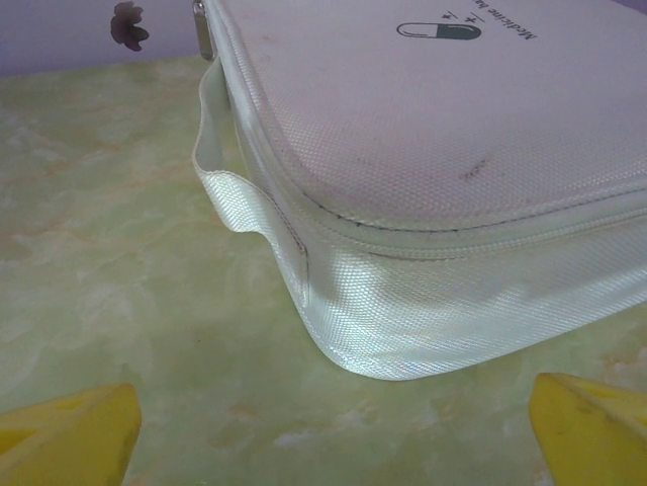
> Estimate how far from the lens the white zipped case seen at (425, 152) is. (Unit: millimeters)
Roughly 116 millimeters from the viewpoint.
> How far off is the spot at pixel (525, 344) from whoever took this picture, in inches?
6.5 inches from the camera.
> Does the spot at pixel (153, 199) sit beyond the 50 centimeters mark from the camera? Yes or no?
No.
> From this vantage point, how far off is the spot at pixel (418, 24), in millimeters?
196 millimeters from the camera.
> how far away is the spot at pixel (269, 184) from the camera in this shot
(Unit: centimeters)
Around 14.4 centimeters.
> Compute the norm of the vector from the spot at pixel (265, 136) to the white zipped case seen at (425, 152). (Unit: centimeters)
Estimated: 5.1 centimeters.
